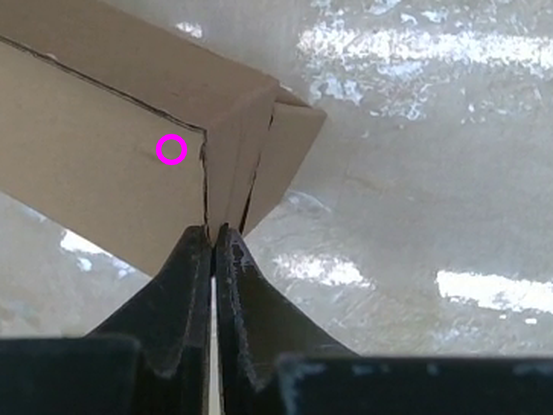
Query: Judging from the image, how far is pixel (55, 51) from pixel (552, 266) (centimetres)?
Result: From pixel (55, 51) to pixel (552, 266) it is 27.9 cm.
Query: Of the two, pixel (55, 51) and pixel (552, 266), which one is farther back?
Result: For pixel (55, 51) versus pixel (552, 266), the deeper object is pixel (552, 266).
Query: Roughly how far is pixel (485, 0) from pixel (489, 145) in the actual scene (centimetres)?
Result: Straight-line distance, pixel (485, 0) to pixel (489, 145): 7.6 cm.
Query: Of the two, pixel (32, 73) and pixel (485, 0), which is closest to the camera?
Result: Of pixel (32, 73) and pixel (485, 0), the camera is closer to pixel (32, 73).
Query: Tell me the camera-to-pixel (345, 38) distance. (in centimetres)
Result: In camera coordinates, pixel (345, 38) has a depth of 33.1 cm.
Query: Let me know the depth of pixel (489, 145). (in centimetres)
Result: Seen from the camera, pixel (489, 145) lies at a depth of 32.8 cm.
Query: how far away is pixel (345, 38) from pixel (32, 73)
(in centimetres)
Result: Pixel (345, 38) lies at a distance from pixel (32, 73) of about 20.6 cm.
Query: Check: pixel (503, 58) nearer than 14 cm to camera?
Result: No.
